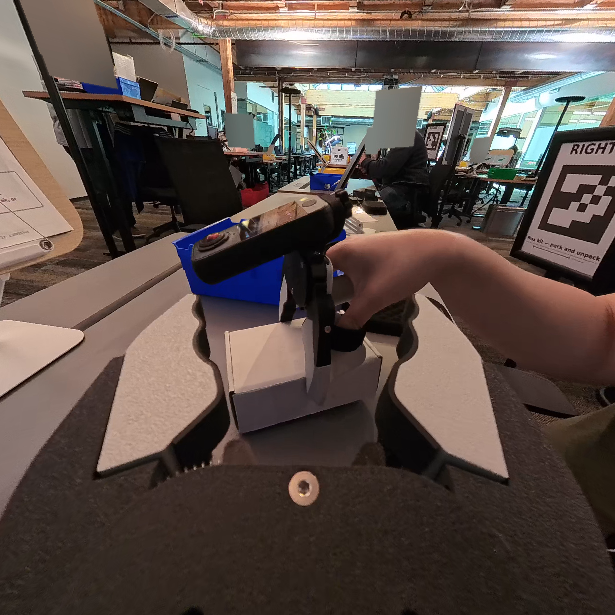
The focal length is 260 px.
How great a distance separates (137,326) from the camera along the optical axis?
0.400 meters

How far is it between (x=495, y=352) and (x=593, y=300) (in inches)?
60.94

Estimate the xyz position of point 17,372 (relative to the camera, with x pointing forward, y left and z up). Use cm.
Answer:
(30.4, 34.2, -7.7)

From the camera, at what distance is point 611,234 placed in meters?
0.537

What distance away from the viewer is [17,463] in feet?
0.734

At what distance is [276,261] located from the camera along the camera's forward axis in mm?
412

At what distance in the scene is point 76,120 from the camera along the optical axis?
1941mm

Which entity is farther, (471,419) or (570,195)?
(570,195)

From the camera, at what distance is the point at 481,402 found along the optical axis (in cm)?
7.1

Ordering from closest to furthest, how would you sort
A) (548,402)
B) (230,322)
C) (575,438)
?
(575,438) → (230,322) → (548,402)

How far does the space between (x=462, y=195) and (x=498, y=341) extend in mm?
4725

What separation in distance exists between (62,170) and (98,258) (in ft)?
10.480

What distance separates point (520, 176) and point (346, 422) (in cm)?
499.8

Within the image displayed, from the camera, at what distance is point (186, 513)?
1.80 inches

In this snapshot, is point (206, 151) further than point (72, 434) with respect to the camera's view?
Yes

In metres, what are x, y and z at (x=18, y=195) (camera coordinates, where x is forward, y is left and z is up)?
(0.288, 0.323, 0.125)

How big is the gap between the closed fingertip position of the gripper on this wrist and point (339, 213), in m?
0.088

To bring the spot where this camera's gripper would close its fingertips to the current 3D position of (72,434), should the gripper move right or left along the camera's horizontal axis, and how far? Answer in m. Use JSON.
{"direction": "left", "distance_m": 0.055}

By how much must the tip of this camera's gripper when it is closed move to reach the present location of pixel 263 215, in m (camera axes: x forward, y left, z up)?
(0.060, 0.033, 0.064)

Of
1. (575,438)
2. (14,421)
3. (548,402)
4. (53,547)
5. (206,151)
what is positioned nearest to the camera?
(53,547)

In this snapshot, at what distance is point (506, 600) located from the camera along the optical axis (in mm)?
38

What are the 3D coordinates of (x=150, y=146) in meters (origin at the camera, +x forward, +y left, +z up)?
(2.567, 1.567, 1.598)

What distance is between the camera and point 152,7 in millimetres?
3784

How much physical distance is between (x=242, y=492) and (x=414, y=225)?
8.001ft

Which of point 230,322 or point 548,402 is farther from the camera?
point 548,402

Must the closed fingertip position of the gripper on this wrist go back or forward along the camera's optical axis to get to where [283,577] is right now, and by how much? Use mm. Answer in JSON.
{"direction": "back", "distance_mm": 105}

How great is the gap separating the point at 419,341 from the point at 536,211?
868 millimetres
